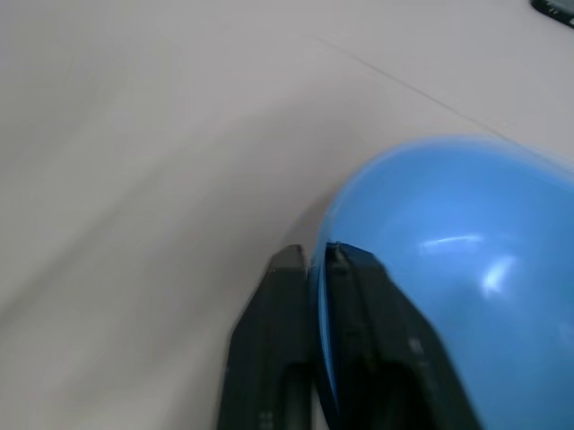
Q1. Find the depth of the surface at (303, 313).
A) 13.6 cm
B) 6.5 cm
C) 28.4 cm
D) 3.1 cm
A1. B) 6.5 cm

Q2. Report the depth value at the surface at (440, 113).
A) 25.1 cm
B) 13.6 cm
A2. A) 25.1 cm

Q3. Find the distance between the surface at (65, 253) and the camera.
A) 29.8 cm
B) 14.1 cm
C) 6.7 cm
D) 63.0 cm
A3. B) 14.1 cm

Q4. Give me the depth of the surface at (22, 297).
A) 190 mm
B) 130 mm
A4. B) 130 mm

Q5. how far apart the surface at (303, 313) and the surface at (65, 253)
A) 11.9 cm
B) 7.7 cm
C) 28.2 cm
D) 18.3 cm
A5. A) 11.9 cm

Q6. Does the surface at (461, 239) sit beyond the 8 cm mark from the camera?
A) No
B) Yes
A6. B) Yes

